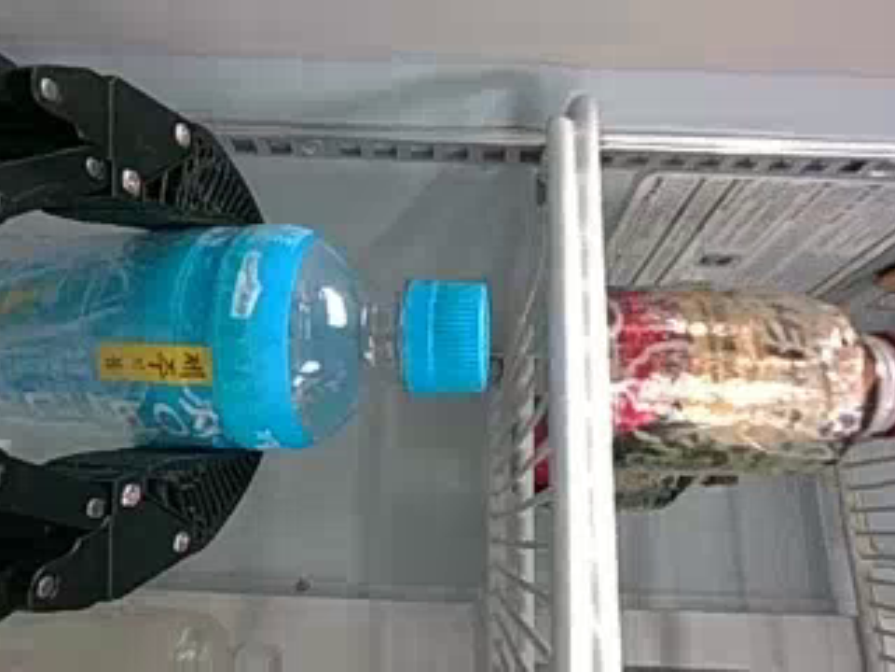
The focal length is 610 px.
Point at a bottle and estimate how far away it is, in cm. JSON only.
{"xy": [197, 337], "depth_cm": 15.3}
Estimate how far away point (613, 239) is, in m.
0.305
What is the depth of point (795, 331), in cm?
19.2
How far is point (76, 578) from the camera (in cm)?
11.5
